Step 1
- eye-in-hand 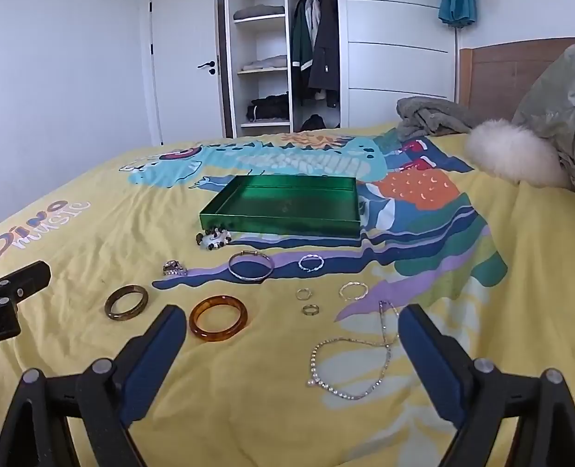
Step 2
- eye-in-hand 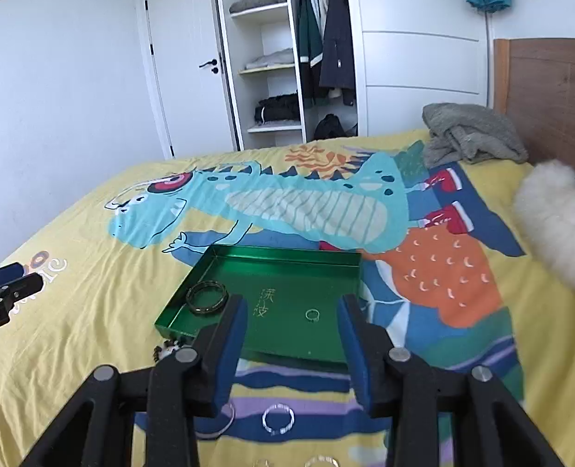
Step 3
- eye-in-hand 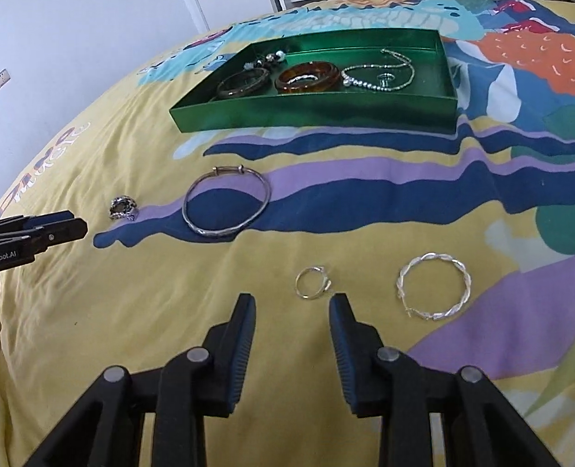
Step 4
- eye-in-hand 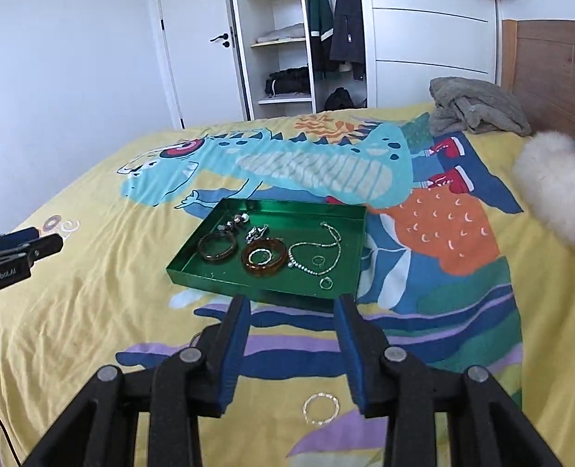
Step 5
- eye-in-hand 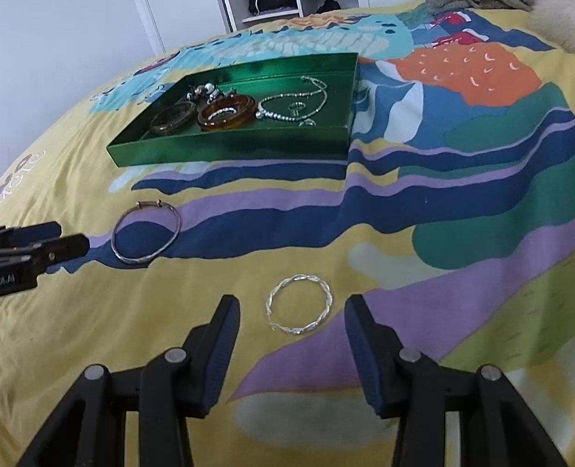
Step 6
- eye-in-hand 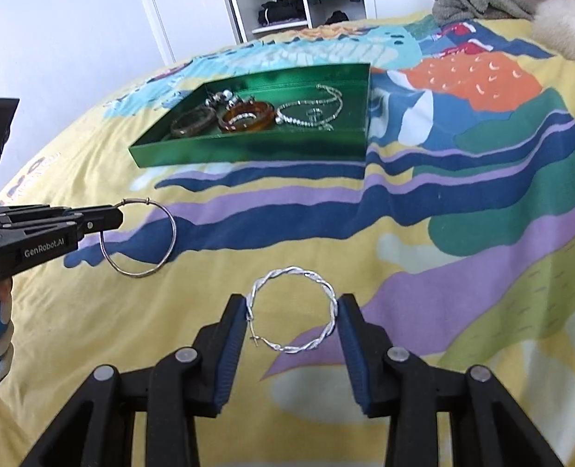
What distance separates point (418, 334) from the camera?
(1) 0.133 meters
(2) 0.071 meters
1
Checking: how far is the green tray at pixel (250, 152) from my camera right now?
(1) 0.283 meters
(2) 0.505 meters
1
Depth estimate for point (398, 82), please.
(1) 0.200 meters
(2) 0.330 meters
2
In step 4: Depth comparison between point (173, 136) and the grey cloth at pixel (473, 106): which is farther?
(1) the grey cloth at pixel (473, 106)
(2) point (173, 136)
2
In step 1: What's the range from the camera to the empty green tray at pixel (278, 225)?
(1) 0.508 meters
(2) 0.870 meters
1
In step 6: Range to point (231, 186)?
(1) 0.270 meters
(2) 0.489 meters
1
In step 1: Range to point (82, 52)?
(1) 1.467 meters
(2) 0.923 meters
1
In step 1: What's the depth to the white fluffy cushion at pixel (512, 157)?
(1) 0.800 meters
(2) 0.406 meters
2
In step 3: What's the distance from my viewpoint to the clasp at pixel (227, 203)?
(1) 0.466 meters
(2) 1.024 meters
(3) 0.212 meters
3
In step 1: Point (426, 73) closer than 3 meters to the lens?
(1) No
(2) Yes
2
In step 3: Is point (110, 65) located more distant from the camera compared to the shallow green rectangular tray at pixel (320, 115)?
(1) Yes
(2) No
1
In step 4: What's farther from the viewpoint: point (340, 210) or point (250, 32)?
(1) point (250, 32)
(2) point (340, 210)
1
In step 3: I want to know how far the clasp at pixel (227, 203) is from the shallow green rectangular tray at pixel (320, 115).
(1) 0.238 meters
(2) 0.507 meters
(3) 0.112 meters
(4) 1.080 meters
3
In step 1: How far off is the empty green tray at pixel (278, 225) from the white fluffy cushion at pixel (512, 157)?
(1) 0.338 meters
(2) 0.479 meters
2
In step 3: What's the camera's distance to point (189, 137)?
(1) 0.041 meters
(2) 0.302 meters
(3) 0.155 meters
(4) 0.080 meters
2
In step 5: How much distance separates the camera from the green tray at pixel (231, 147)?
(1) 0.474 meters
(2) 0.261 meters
2
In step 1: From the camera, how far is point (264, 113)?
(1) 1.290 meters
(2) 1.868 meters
2
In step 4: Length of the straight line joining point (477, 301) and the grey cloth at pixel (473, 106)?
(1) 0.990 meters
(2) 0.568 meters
2
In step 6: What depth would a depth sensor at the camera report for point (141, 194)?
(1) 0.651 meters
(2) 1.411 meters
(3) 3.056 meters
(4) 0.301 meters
4
